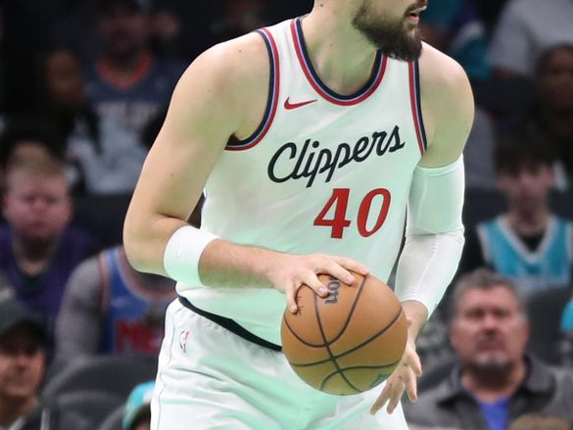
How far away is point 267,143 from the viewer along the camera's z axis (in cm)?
774

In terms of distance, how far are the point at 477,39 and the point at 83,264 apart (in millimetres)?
5101

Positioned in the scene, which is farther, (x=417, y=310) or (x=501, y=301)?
(x=501, y=301)

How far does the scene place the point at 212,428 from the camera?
7732mm

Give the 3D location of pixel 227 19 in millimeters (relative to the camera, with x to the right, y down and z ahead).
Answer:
(-374, -1245, 19819)

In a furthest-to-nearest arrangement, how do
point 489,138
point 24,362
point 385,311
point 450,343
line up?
point 489,138 > point 450,343 > point 24,362 > point 385,311

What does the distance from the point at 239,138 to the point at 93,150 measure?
412 inches

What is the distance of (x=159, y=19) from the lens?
1980cm

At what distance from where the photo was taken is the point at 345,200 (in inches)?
310

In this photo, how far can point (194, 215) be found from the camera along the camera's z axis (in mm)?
14079

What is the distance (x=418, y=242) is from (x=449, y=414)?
4337 millimetres

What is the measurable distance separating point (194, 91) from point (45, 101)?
35.5 ft

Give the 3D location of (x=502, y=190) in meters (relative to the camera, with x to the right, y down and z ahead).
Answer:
(1.15, -0.13, 16.51)

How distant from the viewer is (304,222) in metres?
7.88

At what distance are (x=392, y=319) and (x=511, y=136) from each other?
958cm

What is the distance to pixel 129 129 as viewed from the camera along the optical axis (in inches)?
726

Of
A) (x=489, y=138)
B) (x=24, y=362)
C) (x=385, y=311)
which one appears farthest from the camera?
(x=489, y=138)

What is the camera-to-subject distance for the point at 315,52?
26.0 feet

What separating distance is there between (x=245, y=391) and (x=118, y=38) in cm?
1089

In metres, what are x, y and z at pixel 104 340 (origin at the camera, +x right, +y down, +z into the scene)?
(-0.90, 0.62, 15.44)

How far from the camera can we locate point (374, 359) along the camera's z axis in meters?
7.18

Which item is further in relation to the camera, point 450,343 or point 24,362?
point 450,343

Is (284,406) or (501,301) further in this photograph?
(501,301)
